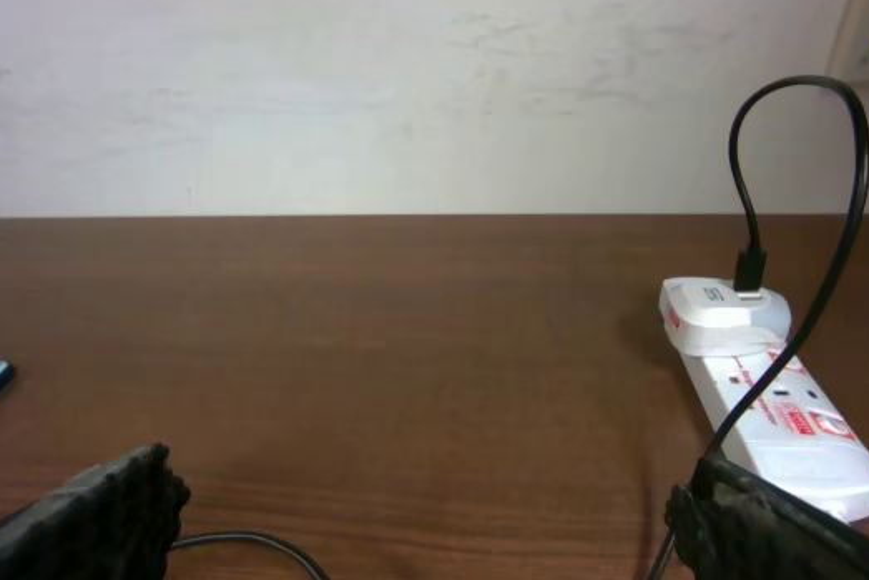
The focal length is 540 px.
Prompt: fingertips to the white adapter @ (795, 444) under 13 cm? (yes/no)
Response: no

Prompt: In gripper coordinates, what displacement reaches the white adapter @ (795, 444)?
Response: 18.7 cm right, then 12.2 cm down, then 14.7 cm forward

